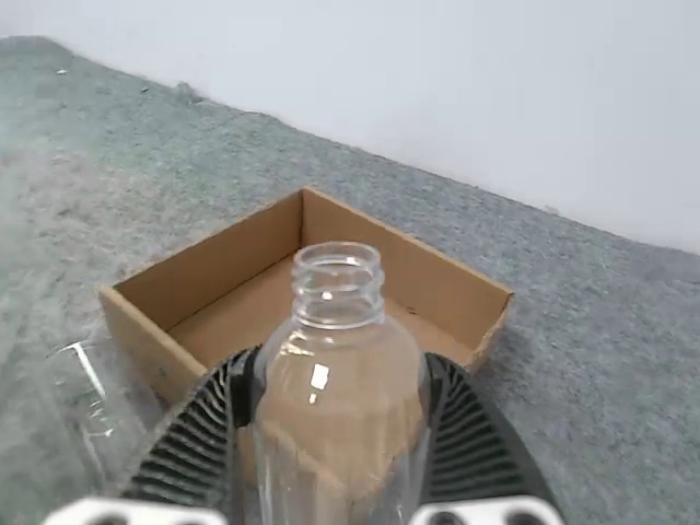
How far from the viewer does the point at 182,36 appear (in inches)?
22.18

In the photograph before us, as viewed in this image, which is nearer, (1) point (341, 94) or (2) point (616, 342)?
(2) point (616, 342)

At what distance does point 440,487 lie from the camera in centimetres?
8.4

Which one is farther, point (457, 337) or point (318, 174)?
point (318, 174)

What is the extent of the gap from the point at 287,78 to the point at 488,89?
0.22 metres

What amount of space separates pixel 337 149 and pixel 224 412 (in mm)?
467

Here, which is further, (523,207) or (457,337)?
(523,207)

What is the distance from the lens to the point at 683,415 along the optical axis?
1.020 feet

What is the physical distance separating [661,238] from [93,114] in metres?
0.60

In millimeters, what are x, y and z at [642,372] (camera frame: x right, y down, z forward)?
(190, 73, 333)

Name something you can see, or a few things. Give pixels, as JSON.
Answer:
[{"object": "open-necked bottle", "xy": [336, 327]}]

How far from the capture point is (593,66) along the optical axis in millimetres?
382

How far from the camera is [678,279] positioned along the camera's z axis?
409 mm

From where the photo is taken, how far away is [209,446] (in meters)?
0.09

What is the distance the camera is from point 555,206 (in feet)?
1.53

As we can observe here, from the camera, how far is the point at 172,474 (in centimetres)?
8.5

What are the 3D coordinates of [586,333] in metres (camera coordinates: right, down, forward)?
(0.163, 0.050, 0.356)

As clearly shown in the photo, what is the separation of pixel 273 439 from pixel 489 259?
13.18 inches
